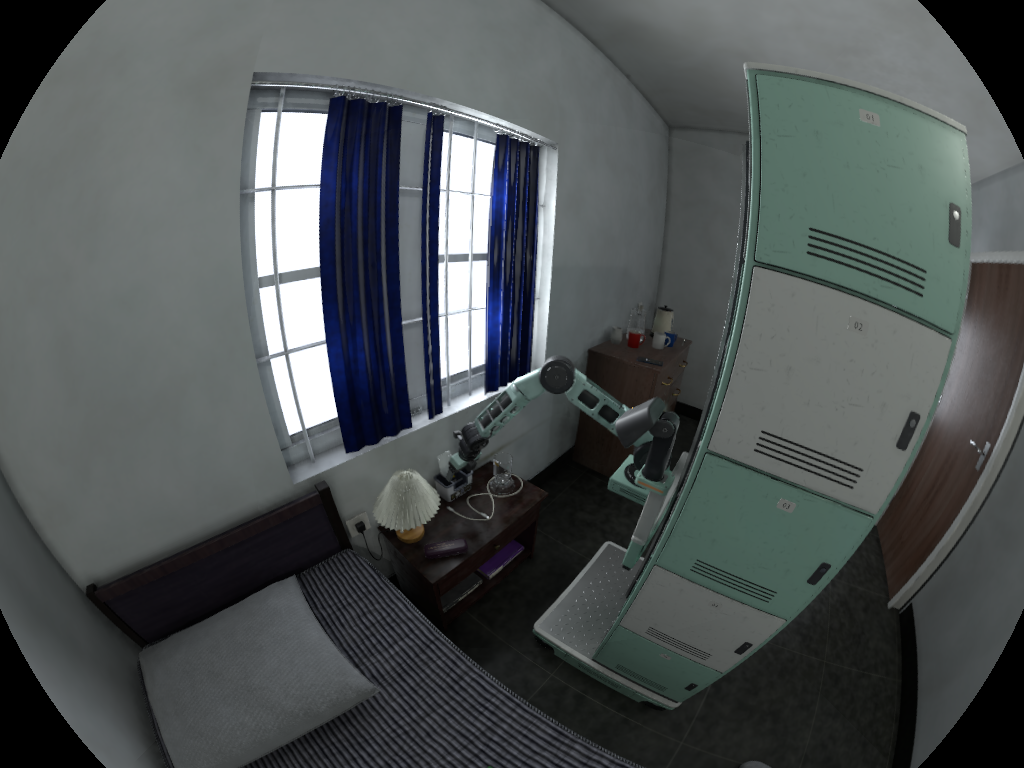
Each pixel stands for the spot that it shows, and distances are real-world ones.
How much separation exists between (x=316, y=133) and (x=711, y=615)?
1.55 meters

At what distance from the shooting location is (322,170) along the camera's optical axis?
62.2 cm

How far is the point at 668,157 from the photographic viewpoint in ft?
7.28

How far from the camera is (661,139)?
6.664 ft

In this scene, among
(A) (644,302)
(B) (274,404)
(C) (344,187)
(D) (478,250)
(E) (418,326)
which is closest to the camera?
(C) (344,187)

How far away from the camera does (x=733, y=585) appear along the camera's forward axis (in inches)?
18.96

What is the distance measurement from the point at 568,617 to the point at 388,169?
1.60 metres

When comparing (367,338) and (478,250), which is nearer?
(367,338)

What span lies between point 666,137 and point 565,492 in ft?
9.56

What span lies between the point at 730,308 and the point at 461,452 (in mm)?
907

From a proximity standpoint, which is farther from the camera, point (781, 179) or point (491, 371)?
point (491, 371)

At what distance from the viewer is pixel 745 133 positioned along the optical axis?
5.583ft

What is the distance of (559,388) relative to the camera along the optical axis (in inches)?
37.19

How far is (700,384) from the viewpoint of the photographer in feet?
8.84

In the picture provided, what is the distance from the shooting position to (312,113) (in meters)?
0.59

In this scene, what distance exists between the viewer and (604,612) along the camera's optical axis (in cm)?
105.8

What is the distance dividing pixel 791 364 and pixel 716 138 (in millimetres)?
2817

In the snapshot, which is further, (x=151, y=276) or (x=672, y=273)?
(x=672, y=273)

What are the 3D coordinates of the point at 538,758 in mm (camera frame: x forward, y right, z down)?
(386, 55, 783)

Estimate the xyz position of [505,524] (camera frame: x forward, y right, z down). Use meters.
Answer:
(1.143, -0.023, 0.506)

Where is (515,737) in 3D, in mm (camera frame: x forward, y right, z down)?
(436, 7, 757)

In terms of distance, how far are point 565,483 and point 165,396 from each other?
6.566 ft

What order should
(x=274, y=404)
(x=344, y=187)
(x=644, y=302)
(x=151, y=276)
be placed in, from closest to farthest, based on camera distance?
1. (x=151, y=276)
2. (x=344, y=187)
3. (x=274, y=404)
4. (x=644, y=302)
